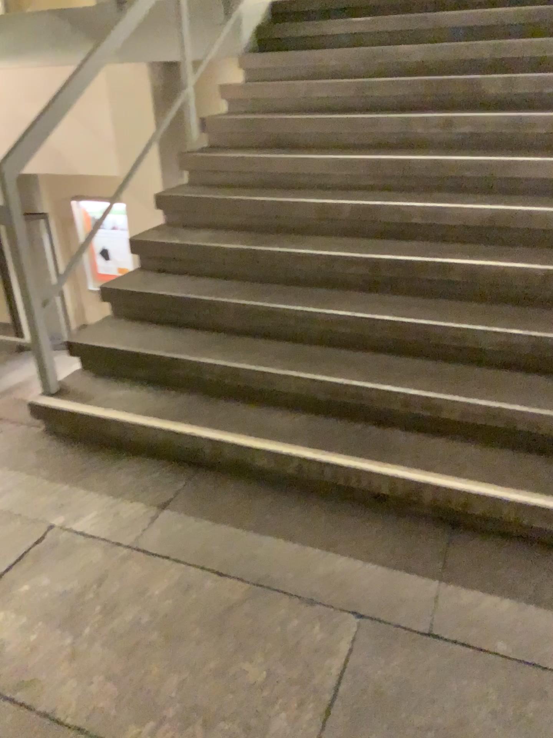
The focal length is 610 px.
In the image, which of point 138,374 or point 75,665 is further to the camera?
point 138,374

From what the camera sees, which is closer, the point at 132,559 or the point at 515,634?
the point at 515,634

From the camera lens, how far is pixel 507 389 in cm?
217

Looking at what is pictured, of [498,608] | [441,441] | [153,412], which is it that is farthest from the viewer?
[153,412]

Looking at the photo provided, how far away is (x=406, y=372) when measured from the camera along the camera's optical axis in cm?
232

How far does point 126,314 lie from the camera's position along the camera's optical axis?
292 centimetres

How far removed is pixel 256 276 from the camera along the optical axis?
2854 mm

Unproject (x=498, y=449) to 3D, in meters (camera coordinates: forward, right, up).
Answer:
(2.11, 0.78, -0.31)

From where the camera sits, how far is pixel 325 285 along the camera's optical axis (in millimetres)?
2742

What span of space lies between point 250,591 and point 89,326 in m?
1.52

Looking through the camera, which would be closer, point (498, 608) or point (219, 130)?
point (498, 608)

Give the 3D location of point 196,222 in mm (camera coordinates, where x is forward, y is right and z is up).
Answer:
(3172, -416, 727)

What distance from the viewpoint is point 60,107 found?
243 cm

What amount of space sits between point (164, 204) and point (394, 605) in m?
2.34

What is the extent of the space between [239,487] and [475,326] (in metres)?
1.09

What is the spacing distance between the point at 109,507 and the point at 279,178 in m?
1.94

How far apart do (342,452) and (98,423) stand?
1035 mm

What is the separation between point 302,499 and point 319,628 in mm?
557

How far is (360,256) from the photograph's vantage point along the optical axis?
2693mm

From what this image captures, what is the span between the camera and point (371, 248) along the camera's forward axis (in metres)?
2.73

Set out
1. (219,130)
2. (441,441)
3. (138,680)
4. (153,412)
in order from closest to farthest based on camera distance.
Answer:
(138,680), (441,441), (153,412), (219,130)

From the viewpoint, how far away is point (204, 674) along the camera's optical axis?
1546mm

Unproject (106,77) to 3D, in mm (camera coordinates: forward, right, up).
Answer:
(4363, -1215, 2037)
